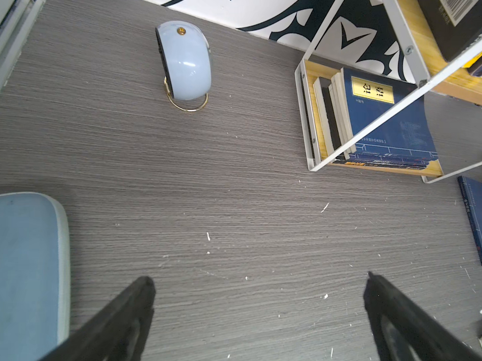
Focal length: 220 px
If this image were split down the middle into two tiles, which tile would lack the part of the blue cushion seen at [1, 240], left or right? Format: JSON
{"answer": "right"}

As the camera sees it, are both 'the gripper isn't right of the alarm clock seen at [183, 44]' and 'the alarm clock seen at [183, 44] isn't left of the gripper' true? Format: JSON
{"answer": "no"}

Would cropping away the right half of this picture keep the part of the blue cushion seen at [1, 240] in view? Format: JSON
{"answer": "yes"}

